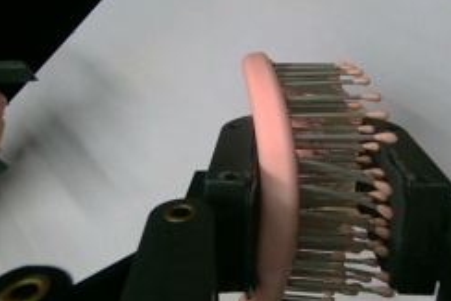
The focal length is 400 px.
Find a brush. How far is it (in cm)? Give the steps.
Pixel: (326, 213)
Edges: (262, 194), (387, 198)
Size in the image = sqrt((387 - 262)**2 + (198 - 194)**2) = 125 px
Actual size ~ 2.7 cm
Depth = focal length * actual size / size in the image = 400 * 2.7 / 125 = 8.6 cm
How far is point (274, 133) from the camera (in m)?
0.08
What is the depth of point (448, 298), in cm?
7.1
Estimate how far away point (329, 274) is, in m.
0.09
